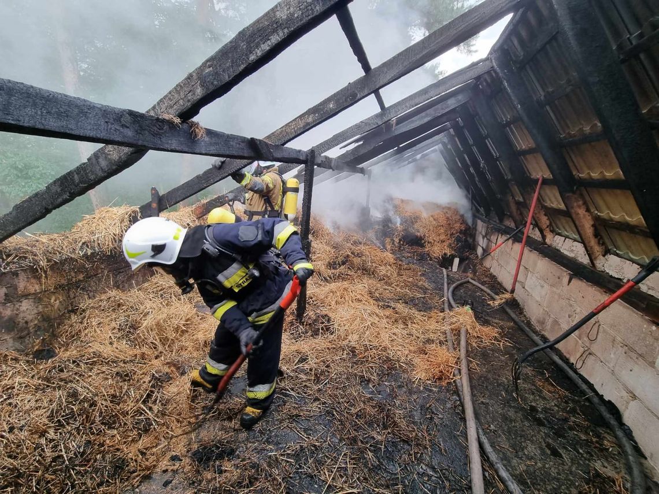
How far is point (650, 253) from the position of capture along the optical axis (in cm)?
267

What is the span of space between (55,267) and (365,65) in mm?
4632

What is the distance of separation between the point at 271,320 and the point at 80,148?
45.0 feet

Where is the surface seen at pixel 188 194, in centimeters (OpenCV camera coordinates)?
(-194, -72, 366)

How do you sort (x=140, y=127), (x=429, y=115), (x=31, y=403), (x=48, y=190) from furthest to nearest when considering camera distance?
(x=429, y=115)
(x=31, y=403)
(x=48, y=190)
(x=140, y=127)

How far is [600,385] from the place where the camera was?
3.02 m

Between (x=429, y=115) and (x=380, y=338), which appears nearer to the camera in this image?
(x=380, y=338)

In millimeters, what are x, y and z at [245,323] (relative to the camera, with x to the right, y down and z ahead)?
(-730, 671, 2332)

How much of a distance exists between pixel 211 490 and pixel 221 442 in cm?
37

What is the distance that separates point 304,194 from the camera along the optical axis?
12.5ft

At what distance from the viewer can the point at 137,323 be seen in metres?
3.77

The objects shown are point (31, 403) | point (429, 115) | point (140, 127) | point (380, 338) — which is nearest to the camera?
point (140, 127)

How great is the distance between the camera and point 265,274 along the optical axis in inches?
98.4

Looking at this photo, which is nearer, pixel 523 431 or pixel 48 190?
pixel 48 190

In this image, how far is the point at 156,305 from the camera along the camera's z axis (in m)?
4.13

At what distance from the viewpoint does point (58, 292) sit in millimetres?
3555

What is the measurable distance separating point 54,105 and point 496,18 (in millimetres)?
3583

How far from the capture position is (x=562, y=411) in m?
2.86

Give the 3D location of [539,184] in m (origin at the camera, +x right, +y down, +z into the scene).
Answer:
(3.30, -0.98, 4.21)

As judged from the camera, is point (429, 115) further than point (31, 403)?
Yes

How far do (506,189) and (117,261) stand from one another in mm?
7408

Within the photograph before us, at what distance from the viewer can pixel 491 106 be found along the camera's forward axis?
15.2 feet

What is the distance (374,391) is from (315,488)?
44.5 inches
